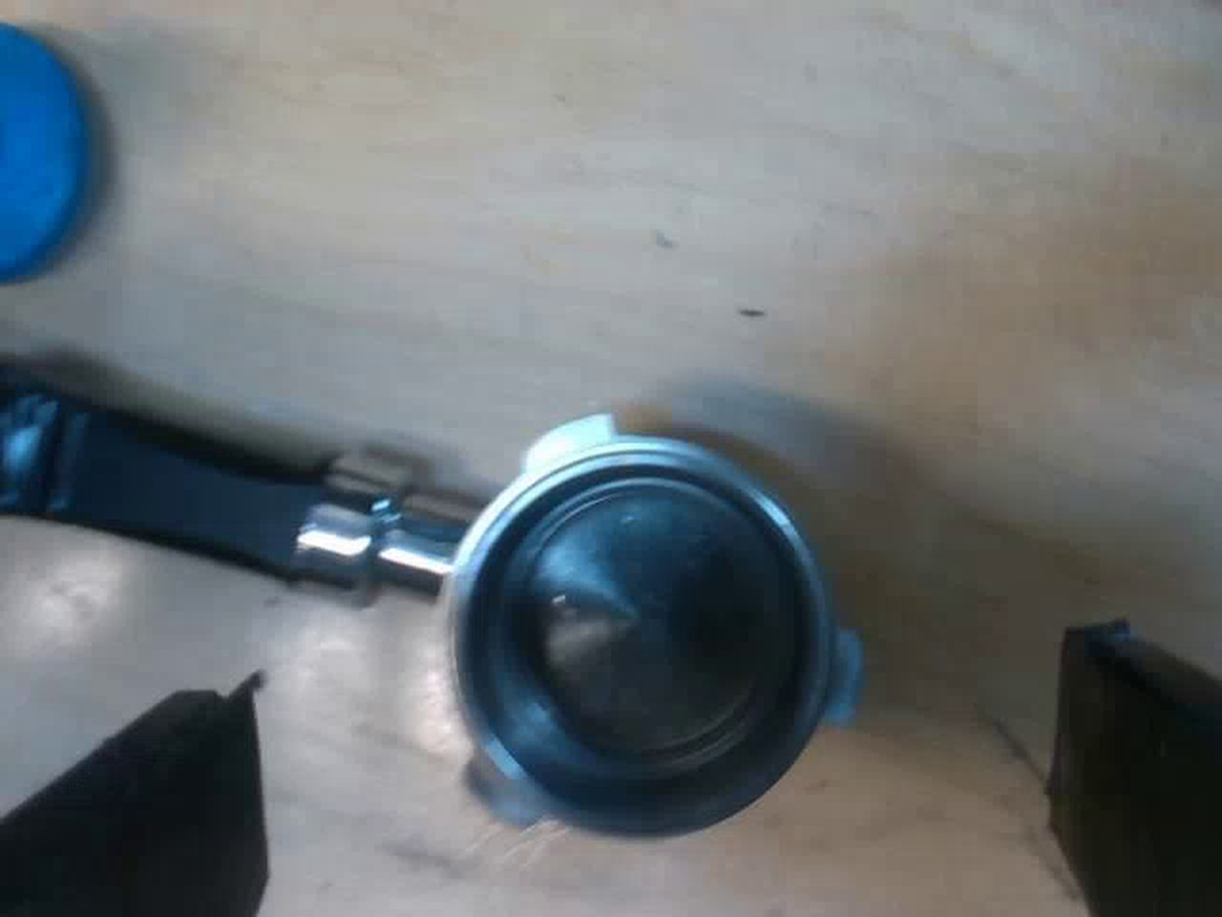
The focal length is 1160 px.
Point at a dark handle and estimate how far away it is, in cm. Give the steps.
Position in the image: (90, 467)
Endpoints: (125, 533), (163, 427)
Size in pixels = √((163 - 125)² + (533 - 427)²) = 113 px
Real size ≈ 2.0 cm
Distance from the camera = focal length · real size / size in pixels = 1160 · 2.0 / 113 = 20.5 cm
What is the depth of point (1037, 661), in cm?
20.2
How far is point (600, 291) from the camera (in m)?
0.212
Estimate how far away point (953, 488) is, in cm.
20.3
